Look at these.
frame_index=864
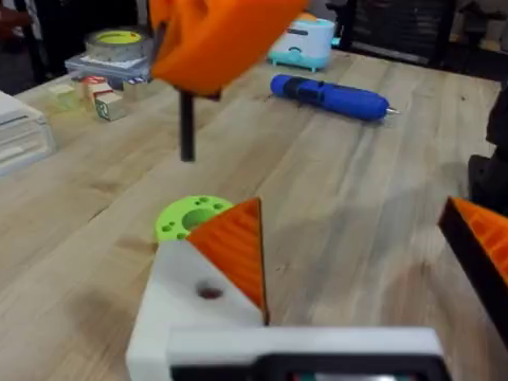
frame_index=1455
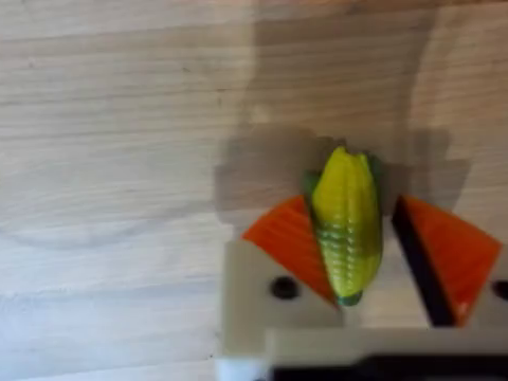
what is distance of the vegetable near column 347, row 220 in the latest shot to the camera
17.6 cm
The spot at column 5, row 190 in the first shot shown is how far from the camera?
44.1 cm
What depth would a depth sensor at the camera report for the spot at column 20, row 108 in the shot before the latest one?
48.4 cm
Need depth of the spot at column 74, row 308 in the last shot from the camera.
23.9 cm
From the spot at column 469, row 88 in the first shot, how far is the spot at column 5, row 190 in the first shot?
83.2 cm
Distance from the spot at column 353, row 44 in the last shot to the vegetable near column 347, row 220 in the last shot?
7.6 cm
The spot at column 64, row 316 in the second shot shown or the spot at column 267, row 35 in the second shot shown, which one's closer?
The spot at column 267, row 35 in the second shot shown
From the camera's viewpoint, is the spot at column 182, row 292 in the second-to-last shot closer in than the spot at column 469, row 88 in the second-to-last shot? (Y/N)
Y
